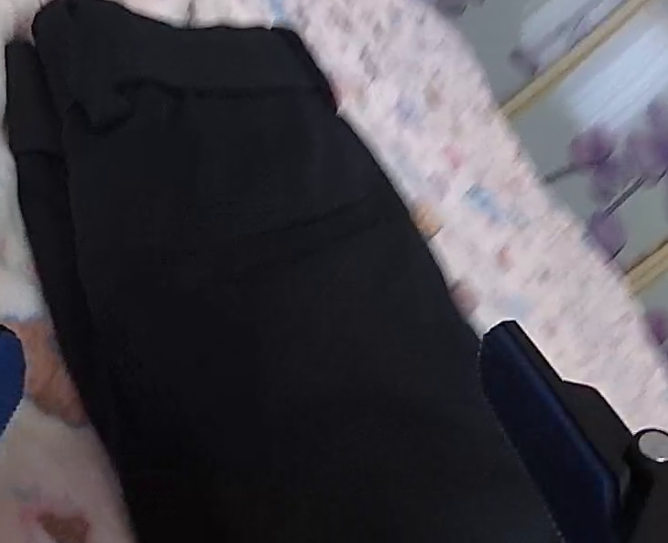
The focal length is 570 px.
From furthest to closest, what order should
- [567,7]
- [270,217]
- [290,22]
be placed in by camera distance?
[567,7] → [290,22] → [270,217]

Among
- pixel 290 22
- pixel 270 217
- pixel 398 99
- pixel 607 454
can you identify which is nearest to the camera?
pixel 607 454

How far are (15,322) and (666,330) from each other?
2.390 metres

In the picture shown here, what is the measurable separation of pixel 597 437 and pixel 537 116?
2.188m

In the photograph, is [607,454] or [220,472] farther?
[220,472]

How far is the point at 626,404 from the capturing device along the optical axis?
2.493ft

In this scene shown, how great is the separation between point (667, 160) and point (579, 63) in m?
0.512

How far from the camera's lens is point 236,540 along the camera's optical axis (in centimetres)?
11.3

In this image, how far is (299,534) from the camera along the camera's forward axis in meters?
0.118

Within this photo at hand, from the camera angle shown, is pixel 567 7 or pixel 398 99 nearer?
pixel 398 99

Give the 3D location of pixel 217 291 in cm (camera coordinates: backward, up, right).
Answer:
(-14.3, -0.5, -3.0)

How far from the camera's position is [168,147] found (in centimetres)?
15.4

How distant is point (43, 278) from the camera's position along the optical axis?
0.119 m

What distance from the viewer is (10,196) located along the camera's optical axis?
117mm

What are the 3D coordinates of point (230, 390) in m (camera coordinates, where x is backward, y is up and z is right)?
(-0.130, -0.029, -0.024)

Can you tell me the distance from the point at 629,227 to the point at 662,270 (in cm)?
22.9

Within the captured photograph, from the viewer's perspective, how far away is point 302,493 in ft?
0.408

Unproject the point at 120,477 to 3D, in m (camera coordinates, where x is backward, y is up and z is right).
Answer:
(-0.114, -0.048, -0.045)

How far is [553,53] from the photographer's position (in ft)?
6.418

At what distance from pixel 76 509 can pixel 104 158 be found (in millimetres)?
90

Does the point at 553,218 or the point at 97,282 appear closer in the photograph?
the point at 97,282

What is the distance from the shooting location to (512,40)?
2.005 meters

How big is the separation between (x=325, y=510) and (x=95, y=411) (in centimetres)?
5.7
